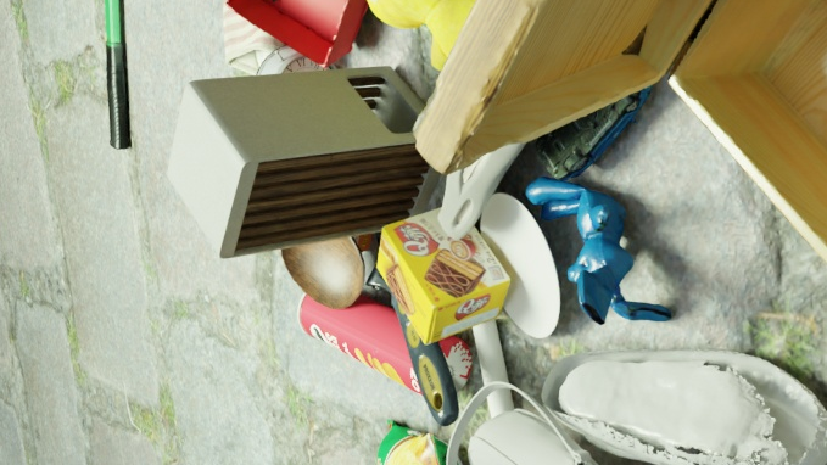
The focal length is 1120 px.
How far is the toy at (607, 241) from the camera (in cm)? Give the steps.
Edge pixels: (529, 184), (670, 317)
Physical size parallel to the image plane ≈ 15.6 cm
Apparent size = √((670 - 529)² + (317 - 184)²) = 194 px
Distance = focal length · physical size / apparent size = 1120 · 15.6 / 194 = 90.1 cm
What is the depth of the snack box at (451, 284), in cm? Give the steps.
Edge pixels: (419, 213), (465, 330)
Physical size parallel to the image plane ≈ 11.7 cm
Apparent size = √((465 - 419)² + (330 - 213)²) = 126 px
Distance = focal length · physical size / apparent size = 1120 · 11.7 / 126 = 104.0 cm
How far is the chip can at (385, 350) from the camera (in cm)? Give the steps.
Edge pixels: (300, 305), (470, 377)
Physical size parallel to the image plane ≈ 19.4 cm
Apparent size = √((470 - 300)² + (377 - 305)²) = 185 px
Distance = focal length · physical size / apparent size = 1120 · 19.4 / 185 = 117.4 cm
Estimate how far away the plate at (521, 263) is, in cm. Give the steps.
Edge pixels: (500, 193), (544, 338)
Physical size parallel to the image plane ≈ 13.5 cm
Apparent size = √((544 - 500)² + (338 - 193)²) = 152 px
Distance = focal length · physical size / apparent size = 1120 · 13.5 / 152 = 99.5 cm
